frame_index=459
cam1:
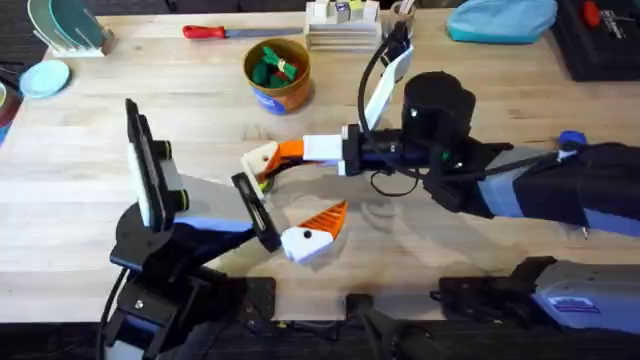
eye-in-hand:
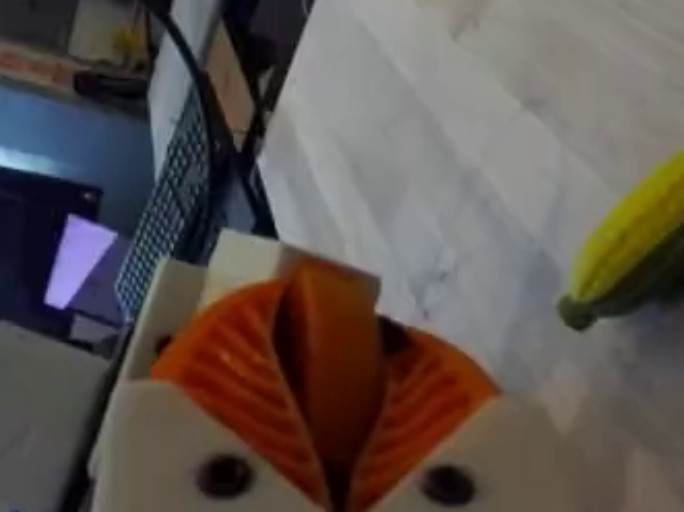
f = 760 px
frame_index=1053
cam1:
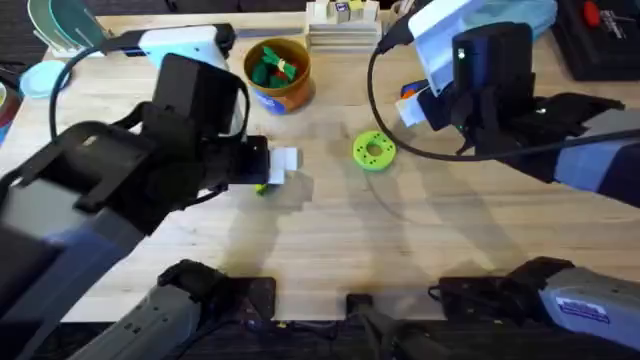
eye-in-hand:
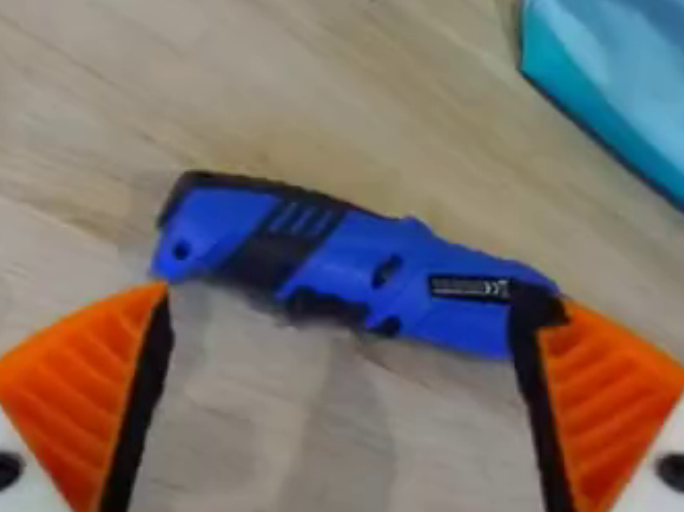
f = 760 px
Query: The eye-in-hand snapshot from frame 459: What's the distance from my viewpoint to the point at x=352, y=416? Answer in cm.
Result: 16.8 cm or so.
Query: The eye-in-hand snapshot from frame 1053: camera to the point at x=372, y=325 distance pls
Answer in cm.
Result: It's roughly 29.9 cm from the lens.
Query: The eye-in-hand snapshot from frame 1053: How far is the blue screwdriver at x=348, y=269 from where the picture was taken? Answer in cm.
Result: It's roughly 28.3 cm from the lens.
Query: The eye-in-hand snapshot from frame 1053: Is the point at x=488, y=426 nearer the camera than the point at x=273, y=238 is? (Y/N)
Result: N
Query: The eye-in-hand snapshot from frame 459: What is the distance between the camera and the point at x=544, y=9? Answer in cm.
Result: Approximately 40.9 cm.
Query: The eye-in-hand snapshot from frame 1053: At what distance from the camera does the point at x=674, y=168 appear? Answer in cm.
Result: Around 44.4 cm.
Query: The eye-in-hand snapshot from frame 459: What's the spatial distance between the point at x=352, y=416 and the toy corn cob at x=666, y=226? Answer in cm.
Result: Around 15.6 cm.
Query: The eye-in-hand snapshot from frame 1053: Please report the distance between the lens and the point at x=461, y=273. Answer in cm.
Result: Roughly 30.1 cm from the viewpoint.
